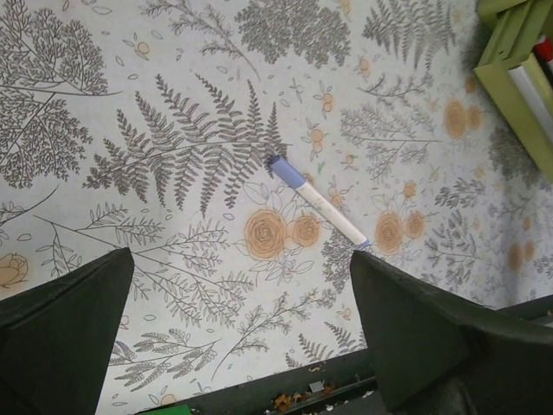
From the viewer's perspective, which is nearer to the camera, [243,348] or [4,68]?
[4,68]

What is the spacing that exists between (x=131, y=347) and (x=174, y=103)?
6.55 inches

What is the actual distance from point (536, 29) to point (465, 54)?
6.7cm

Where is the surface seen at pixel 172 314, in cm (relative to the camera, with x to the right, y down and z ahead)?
(-7.2, 7.3, 24.9)

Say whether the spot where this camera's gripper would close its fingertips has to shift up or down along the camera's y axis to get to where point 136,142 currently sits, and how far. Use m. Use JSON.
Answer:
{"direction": "up", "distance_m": 0.063}

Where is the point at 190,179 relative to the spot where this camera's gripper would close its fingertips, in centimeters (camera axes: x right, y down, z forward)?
(-4.6, -4.0, 11.0)

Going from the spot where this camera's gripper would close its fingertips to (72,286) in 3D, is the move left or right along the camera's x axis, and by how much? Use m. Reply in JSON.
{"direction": "left", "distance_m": 0.041}

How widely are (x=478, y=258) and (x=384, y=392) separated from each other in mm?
415

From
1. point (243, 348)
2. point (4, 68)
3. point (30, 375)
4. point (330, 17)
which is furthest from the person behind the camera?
point (330, 17)

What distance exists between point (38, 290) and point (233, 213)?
18.9 cm

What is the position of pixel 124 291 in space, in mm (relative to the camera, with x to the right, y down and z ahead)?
(-58, 32, 137)

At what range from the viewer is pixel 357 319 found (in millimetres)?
353

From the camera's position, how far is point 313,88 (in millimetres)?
324

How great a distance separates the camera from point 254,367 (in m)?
0.287

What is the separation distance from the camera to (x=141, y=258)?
9.36 inches

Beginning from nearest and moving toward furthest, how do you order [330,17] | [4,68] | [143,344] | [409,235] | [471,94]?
[4,68]
[143,344]
[330,17]
[409,235]
[471,94]

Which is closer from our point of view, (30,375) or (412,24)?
(30,375)

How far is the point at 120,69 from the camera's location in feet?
0.760

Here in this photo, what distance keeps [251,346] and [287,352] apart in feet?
0.118

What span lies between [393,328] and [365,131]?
0.277 m

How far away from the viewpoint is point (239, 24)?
28.3 centimetres

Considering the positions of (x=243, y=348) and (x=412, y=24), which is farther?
(x=412, y=24)

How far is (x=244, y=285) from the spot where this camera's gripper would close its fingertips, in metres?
0.141

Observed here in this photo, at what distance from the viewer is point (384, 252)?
14.74 inches

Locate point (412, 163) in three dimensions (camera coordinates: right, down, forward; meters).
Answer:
(0.141, -0.045, 0.401)

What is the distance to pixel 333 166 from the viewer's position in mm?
337

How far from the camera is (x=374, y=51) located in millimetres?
369
